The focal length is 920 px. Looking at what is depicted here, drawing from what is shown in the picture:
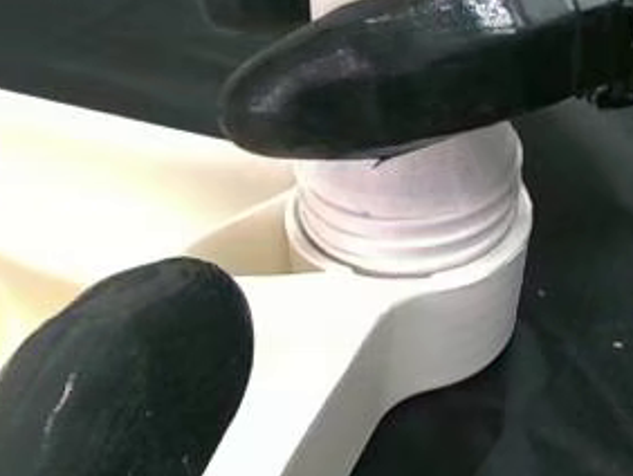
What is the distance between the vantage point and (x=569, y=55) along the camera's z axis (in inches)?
5.48

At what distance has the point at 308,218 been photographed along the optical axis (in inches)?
7.50

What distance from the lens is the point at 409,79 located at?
13.4cm

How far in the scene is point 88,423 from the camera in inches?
2.67

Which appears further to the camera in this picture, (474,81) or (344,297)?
(344,297)

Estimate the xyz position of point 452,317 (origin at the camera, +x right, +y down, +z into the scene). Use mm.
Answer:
(28, 17, 187)

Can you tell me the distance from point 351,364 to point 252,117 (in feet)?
0.170

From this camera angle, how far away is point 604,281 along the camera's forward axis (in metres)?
0.230

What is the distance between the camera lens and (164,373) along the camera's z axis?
0.080m

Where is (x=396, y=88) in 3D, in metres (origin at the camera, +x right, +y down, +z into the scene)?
(0.012, -0.022, 0.135)

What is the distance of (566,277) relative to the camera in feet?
0.757

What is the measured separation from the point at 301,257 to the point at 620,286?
0.089m

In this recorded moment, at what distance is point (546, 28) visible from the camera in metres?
0.136

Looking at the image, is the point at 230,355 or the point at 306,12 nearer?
the point at 230,355

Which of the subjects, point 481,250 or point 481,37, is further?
point 481,250

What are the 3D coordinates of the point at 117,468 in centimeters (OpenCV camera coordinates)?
(-1.5, 1.7, 6.9)

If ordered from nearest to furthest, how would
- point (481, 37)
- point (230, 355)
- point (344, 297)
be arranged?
point (230, 355) < point (481, 37) < point (344, 297)

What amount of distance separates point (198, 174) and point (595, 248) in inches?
4.21

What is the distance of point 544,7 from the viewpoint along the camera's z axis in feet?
0.446

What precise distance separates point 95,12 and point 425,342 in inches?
8.12

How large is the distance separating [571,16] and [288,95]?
0.045 metres

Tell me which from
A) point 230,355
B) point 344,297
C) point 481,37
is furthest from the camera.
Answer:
point 344,297

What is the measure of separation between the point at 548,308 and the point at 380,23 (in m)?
0.112
